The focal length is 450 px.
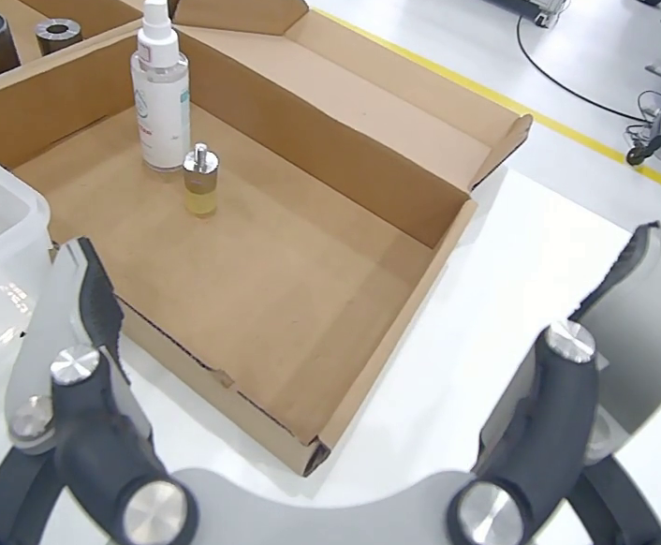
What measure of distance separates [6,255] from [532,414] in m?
0.235

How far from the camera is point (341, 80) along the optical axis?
479 millimetres

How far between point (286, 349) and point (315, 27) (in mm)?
448

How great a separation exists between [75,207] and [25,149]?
7.6 centimetres

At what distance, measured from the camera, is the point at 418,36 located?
2.015m

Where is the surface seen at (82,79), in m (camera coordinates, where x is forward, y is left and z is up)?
(0.358, 0.210, 0.161)

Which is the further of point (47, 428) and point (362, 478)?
point (362, 478)

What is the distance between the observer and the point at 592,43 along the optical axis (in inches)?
95.49

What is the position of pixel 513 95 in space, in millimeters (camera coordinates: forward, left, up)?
(1849, -795, 770)

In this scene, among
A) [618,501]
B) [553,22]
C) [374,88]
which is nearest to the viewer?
[618,501]

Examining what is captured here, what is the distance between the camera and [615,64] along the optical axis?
90.60 inches

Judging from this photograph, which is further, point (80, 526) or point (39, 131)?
point (39, 131)

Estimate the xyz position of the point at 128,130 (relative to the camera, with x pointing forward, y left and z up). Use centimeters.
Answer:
(39.7, 18.6, 12.8)

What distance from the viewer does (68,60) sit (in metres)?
0.340

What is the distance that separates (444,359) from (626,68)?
2779 mm

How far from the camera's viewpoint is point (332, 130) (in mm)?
368

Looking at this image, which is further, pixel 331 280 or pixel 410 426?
pixel 331 280

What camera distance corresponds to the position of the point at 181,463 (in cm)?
26.4

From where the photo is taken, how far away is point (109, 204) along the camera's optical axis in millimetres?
349

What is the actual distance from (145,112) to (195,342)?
177mm

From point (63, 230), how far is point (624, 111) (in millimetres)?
2396

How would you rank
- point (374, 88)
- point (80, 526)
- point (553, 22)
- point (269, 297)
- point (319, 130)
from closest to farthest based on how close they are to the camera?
point (80, 526) → point (269, 297) → point (319, 130) → point (374, 88) → point (553, 22)

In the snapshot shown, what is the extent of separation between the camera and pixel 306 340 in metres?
0.321
